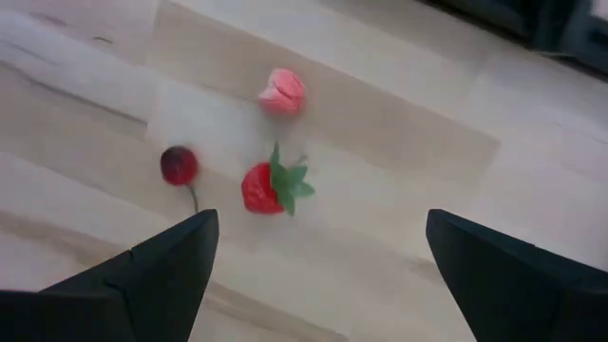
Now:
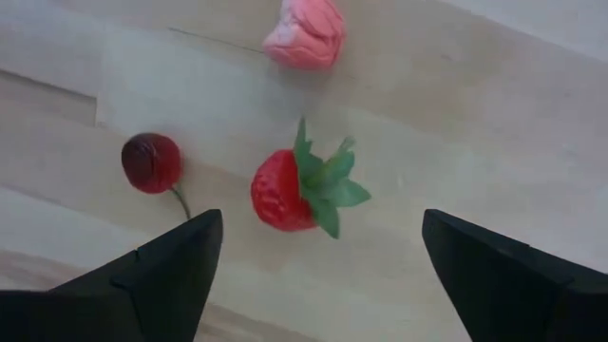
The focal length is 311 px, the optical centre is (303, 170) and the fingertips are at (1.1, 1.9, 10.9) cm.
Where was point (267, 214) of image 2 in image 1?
[251, 200]
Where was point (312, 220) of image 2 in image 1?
[280, 205]
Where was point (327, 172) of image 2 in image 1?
[288, 175]
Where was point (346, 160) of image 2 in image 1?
[301, 169]
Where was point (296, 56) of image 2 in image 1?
[275, 106]
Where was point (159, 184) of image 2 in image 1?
[182, 179]
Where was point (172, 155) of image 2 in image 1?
[192, 161]
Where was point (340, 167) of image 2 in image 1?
[297, 173]
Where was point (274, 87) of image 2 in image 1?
[261, 123]
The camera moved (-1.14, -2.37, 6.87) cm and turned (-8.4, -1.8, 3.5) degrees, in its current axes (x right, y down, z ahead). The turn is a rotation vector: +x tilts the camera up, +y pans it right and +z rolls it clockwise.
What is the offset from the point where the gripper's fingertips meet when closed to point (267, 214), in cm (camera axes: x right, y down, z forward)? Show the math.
In image 1: (251, 200)
Lens distortion: small
Without the rotation = (251, 200) rotated by (8.4, 1.8, -3.5) degrees = (262, 157)
Parallax in y = 157 - 214 = -57 px
Pixels from centre = 157 - 170 = -13 px
Depth = (focal length * move down - pixels from centre * move ahead) / parallax = (311 * (-2.37) - (-13) * 6.87) / (-57) = (-737.07 - (-89.31)) / (-57) = -647.76 / (-57) = 11.4 cm
Right of the camera = (x - centre x) * depth / focal length = (267 - 303) * 11.4 / 311 = -1.3 cm
Down from the camera = (y - centre y) * depth / focal length = (214 - 170) * 11.4 / 311 = 1.6 cm
Offset = (right, down, depth) - fingertips = (-1.3, 1.6, 11.4) - (1.1, 1.9, 10.9) = (-2.4, -0.3, 0.5) cm
Between the fingers? maybe
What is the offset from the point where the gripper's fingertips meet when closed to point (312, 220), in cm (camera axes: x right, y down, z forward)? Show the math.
In image 1: (280, 205)
Lens distortion: small
Without the rotation = (280, 205) rotated by (8.4, 1.8, -3.5) degrees = (291, 160)
Parallax in y = 160 - 220 = -60 px
Pixels from centre = 160 - 170 = -10 px
Depth = (focal length * move down - pixels from centre * move ahead) / parallax = (311 * (-2.37) - (-10) * 6.87) / (-60) = (-737.07 - (-68.7)) / (-60) = -668.37 / (-60) = 11.1 cm
Right of the camera = (x - centre x) * depth / focal length = (312 - 303) * 11.1 / 311 = 0.3 cm
Down from the camera = (y - centre y) * depth / focal length = (220 - 170) * 11.1 / 311 = 1.8 cm
Offset = (right, down, depth) - fingertips = (0.3, 1.8, 11.1) - (1.1, 1.9, 10.9) = (-0.8, -0.1, 0.2) cm
Between the fingers? yes
